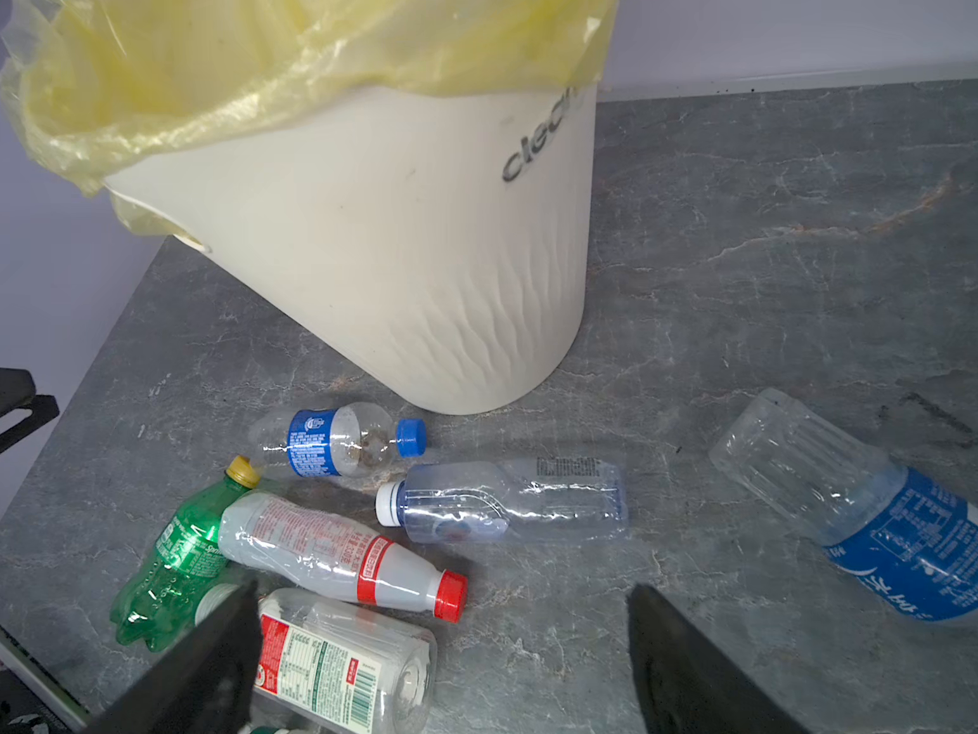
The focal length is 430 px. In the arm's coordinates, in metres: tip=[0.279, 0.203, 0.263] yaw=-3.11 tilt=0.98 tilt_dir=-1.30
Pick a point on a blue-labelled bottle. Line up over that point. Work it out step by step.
Blue-labelled bottle: at (899, 532)
Going straight down, the gripper lands at: (555, 601)
Gap right in the image ≈ 0.180 m
Gap up in the image ≈ 0.029 m
Image right, in the arm's axes = (cos(yaw), sin(yaw)) = (cos(-3.11), sin(-3.11)) = (-1.000, -0.032)
Image up, in the arm's axes = (-sin(yaw), cos(yaw)) = (0.032, -1.000)
Move = gap right · image right + gap up · image up = 0.180 · (-1.000, -0.032) + 0.029 · (0.032, -1.000) = (-0.179, -0.035) m
Goal = tip + move = (0.279, 0.203) + (-0.179, -0.035) = (0.100, 0.168) m
Length of the move = √((-0.179)² + (-0.035)²) = 0.182 m
Lined up to begin with (within 0.02 m)? 0.182 ≥ 0.02, so no
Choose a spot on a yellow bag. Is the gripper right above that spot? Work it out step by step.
Yellow bag: at (129, 80)
Going straight down, the gripper lands at: (555, 601)
Gap right in the image ≈ -0.168 m
Gap up in the image ≈ 0.233 m
Image right, in the arm's axes = (cos(yaw), sin(yaw)) = (cos(-3.11), sin(-3.11)) = (-1.000, -0.032)
Image up, in the arm's axes = (-sin(yaw), cos(yaw)) = (0.032, -1.000)
Move = gap right · image right + gap up · image up = -0.168 · (-1.000, -0.032) + 0.233 · (0.032, -1.000) = (0.175, -0.228) m
Goal = tip + move = (0.279, 0.203) + (0.175, -0.228) = (0.454, -0.025) m
Length of the move = √(0.175² + (-0.228)²) = 0.287 m
Lined up (within 0.02 m)? 0.287 ≥ 0.02, so no
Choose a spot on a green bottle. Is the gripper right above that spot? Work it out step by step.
Green bottle: at (154, 604)
Going straight down, the gripper lands at: (555, 601)
Gap right in the image ≈ -0.325 m
Gap up in the image ≈ -0.002 m
Image right, in the arm's axes = (cos(yaw), sin(yaw)) = (cos(-3.11), sin(-3.11)) = (-1.000, -0.032)
Image up, in the arm's axes = (-sin(yaw), cos(yaw)) = (0.032, -1.000)
Move = gap right · image right + gap up · image up = -0.325 · (-1.000, -0.032) + (-0.002) · (0.032, -1.000) = (0.325, 0.012) m
Goal = tip + move = (0.279, 0.203) + (0.325, 0.012) = (0.604, 0.215) m
Length of the move = √(0.325² + 0.012²) = 0.325 m
Lined up (within 0.02 m)? 0.325 ≥ 0.02, so no
